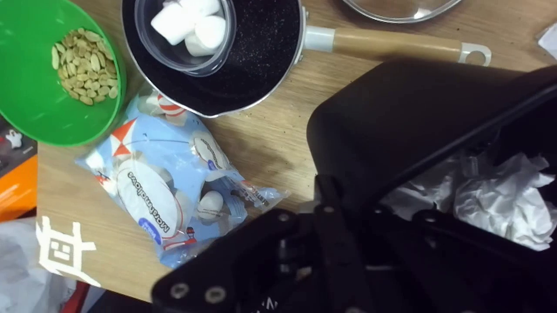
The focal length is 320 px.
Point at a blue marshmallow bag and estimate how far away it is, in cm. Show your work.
Position in the image: (159, 162)
Opposite edges: (138, 224), (214, 141)
Size in the image = sqrt((214 - 138)^2 + (224 - 141)^2) = 113 px
Physical size: about 12.6 cm
Depth = focal length * physical size / size in the image = 320 * 12.6 / 113 = 35.7 cm
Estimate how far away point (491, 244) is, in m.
0.105
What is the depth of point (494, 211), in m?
0.168
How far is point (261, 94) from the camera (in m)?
0.314
